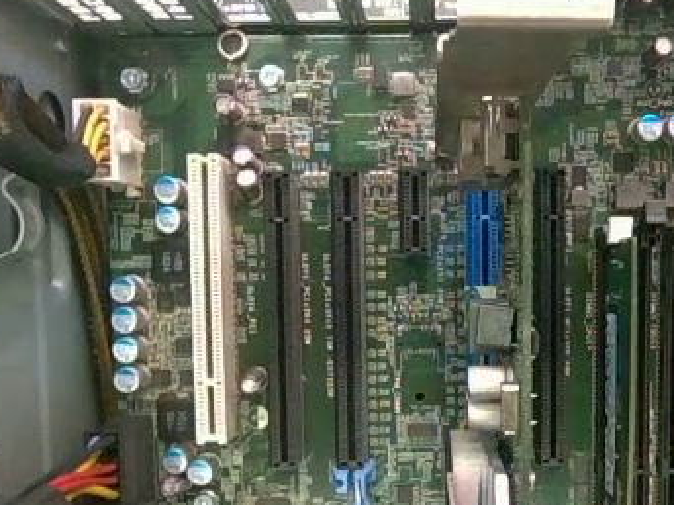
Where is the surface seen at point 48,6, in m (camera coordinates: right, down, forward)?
(-0.076, -0.065, 0.224)

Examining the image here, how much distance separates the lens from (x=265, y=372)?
0.242m

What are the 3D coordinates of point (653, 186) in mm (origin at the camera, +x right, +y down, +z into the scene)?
(97, -21, 230)

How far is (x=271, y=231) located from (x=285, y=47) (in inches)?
2.21

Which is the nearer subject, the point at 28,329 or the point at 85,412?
the point at 28,329

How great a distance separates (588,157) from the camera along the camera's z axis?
23.3 centimetres

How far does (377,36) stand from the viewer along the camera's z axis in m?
0.241

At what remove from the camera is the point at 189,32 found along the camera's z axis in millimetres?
246

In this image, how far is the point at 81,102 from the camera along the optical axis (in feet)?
0.742

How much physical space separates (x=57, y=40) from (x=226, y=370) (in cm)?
10.7

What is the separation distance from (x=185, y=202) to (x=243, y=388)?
59 millimetres

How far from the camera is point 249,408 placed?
0.242 metres

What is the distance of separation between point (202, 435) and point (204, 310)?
1.47 inches

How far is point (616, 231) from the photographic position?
0.212 metres

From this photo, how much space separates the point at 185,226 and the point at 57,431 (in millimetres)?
70

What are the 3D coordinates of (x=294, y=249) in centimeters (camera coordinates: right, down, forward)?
(-1.2, -0.1, 24.1)

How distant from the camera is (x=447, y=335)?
23.7 centimetres

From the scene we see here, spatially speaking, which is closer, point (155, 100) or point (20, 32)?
point (20, 32)

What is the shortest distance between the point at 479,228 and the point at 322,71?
6.8 centimetres

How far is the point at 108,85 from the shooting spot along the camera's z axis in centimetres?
25.0

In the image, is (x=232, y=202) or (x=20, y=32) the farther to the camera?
(x=232, y=202)
